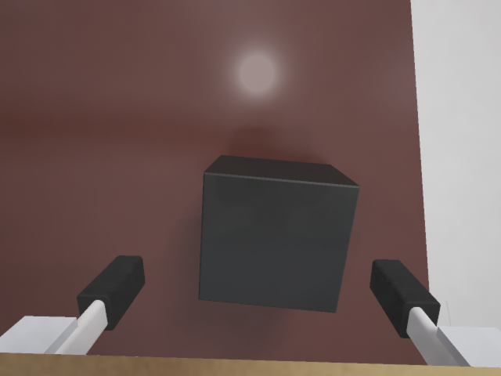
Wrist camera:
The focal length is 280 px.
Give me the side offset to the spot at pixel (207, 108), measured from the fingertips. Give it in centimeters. 3.2 cm left
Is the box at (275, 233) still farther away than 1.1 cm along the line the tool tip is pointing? Yes
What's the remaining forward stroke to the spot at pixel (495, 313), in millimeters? 83 mm
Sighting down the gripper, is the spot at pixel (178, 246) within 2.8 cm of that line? No
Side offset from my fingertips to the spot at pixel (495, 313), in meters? 0.169 m right
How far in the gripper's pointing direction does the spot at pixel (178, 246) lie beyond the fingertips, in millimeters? 82 mm
